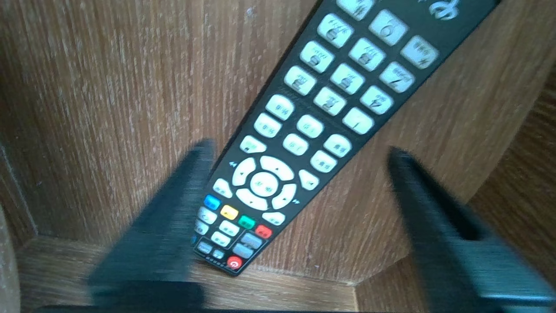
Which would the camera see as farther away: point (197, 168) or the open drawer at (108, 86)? the open drawer at (108, 86)
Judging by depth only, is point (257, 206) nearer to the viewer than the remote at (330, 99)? nope
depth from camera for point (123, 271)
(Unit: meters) 0.063 meters
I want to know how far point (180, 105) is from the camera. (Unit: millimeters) 141 millimeters
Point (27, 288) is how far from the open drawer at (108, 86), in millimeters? 132 millimeters
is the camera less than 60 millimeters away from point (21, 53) nope
